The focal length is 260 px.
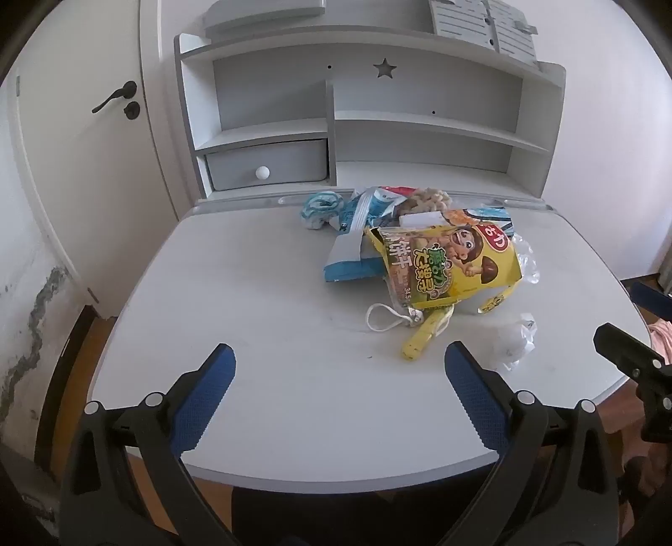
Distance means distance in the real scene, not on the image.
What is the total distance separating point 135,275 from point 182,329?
83.1cm

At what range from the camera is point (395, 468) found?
0.455ft

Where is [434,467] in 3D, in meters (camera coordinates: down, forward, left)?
(0.139, 0.135, -0.069)

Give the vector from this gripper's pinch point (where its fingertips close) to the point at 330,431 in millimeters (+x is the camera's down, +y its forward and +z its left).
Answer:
(80, 31, 5)

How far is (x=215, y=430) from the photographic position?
0.512 ft

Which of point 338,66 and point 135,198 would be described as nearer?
point 338,66

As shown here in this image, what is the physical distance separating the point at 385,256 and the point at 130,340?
283 mm

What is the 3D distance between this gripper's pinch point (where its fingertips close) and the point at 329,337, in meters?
0.097

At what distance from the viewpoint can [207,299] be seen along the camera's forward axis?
0.257 metres

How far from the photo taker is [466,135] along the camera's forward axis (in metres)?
0.382

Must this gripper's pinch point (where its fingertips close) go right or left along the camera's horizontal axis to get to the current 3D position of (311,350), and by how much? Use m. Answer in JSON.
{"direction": "left", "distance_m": 0.022}

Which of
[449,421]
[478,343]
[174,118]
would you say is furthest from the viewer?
[174,118]

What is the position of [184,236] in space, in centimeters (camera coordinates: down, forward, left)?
(-5.7, 35.1, 23.9)

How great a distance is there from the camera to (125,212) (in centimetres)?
61.1

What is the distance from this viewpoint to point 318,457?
0.147 meters

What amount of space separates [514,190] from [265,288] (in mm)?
573

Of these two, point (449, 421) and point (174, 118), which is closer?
point (449, 421)

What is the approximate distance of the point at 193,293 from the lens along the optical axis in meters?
0.262

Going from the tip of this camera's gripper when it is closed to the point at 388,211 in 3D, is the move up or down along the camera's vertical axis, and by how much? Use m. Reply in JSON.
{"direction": "up", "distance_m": 0.105}

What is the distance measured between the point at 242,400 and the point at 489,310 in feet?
0.806

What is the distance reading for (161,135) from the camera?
1.578 feet

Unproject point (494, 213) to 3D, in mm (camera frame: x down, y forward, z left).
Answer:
(-73, 269, -194)

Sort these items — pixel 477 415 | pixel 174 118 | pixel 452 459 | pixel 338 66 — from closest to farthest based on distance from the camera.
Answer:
pixel 477 415 → pixel 452 459 → pixel 338 66 → pixel 174 118

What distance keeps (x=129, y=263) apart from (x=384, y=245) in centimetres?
97.7

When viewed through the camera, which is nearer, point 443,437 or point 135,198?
point 443,437

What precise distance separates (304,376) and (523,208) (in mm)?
506

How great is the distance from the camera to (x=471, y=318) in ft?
0.763
